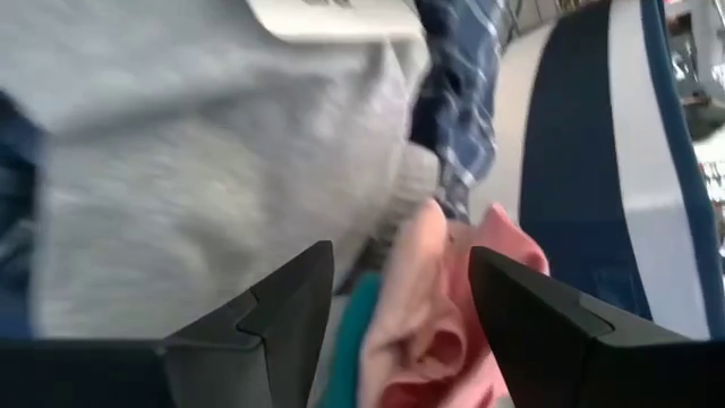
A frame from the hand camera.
I'm trying to tell which is farther from the camera, the spot at (240, 105) or the spot at (331, 214).
Answer:
The spot at (331, 214)
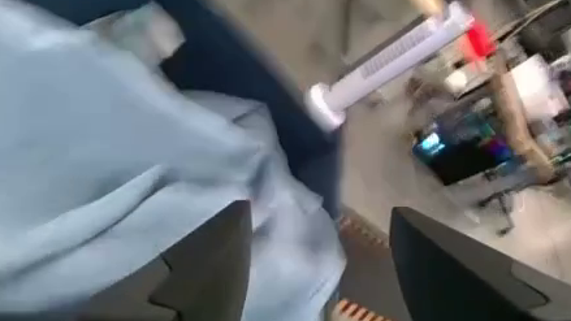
I'm trying to tell which is farther from the camera, the spot at (414, 276) or the spot at (81, 252).
Answer:
The spot at (81, 252)
